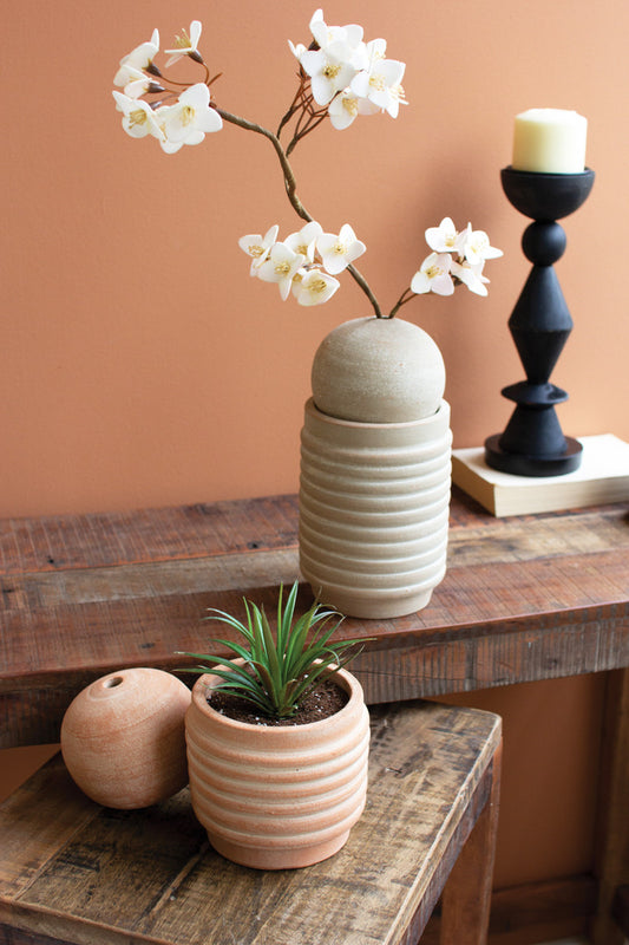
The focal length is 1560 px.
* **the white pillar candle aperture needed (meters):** 0.07
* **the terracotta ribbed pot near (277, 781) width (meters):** 0.13
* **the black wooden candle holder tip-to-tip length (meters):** 0.31
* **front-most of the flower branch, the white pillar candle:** flower branch
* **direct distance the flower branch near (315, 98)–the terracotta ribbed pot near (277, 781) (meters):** 0.55
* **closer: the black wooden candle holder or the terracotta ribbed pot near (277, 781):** terracotta ribbed pot
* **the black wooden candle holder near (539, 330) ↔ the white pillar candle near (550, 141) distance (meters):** 0.19
